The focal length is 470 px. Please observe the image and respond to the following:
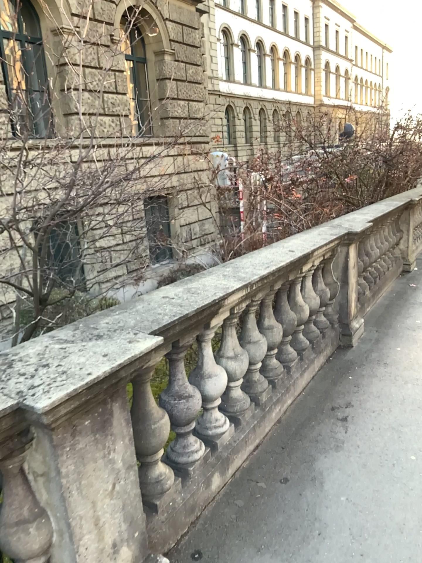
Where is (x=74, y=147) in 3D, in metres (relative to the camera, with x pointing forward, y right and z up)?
(2.06, -0.59, 0.56)

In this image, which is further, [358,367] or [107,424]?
[358,367]

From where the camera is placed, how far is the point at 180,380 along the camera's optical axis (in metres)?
2.14

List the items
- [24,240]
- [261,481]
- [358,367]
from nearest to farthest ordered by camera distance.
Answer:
[24,240]
[261,481]
[358,367]

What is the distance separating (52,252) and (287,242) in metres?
1.71

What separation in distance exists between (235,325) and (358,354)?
1.79 metres

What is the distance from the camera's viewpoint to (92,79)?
7.04 ft

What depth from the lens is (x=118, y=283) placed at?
243 centimetres

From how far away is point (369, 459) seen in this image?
2.57m

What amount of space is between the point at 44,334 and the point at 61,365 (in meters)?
0.33

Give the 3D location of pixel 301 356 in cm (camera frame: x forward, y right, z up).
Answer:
(347, 67, -60)

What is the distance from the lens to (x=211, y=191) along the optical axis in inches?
133

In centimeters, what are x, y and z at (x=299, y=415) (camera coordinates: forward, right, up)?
(304, 57, -91)

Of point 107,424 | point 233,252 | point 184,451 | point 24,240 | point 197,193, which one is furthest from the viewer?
point 233,252

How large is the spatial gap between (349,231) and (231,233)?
3.35 feet

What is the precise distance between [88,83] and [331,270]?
99.5 inches

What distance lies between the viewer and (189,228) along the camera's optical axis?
316cm

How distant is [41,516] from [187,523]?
0.87m

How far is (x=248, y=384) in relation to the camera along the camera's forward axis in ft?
9.09

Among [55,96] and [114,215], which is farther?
[114,215]

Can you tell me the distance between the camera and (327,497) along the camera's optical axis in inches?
90.7

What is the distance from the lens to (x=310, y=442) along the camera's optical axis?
2.76 metres
